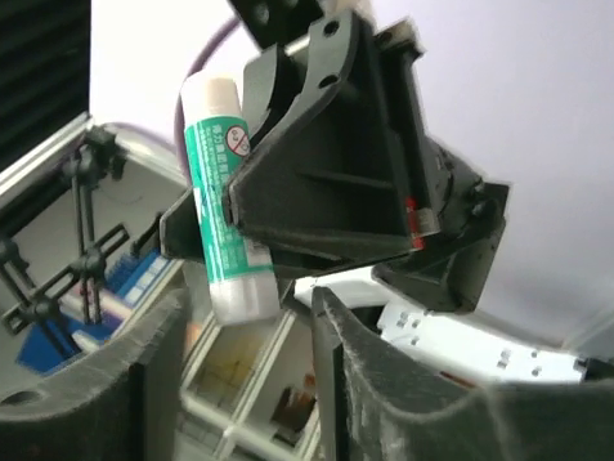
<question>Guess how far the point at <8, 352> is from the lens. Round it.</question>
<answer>About 346 cm.</answer>
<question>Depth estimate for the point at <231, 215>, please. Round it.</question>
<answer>About 14 cm.</answer>
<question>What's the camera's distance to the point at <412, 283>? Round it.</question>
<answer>About 33 cm.</answer>
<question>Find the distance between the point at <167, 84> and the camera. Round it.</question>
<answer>About 82 cm.</answer>
